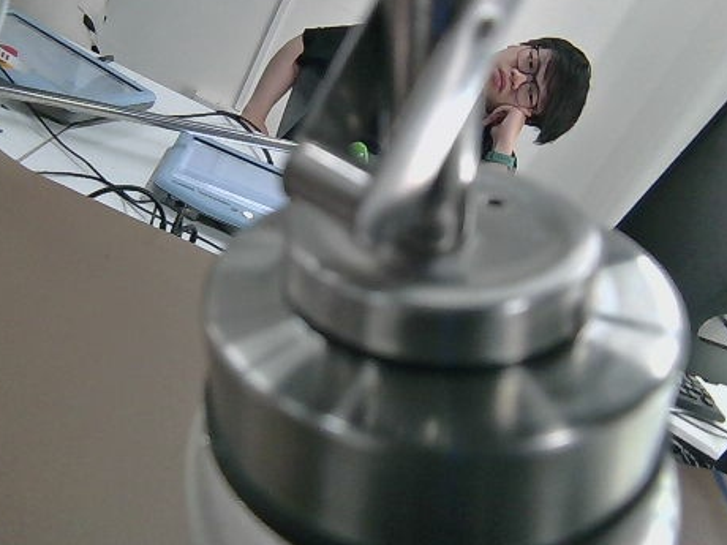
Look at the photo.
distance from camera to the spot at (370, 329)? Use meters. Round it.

0.15

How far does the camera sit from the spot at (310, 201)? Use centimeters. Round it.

15

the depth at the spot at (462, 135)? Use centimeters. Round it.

14

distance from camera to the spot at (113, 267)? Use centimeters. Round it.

56

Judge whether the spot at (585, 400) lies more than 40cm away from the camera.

no

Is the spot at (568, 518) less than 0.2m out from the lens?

yes

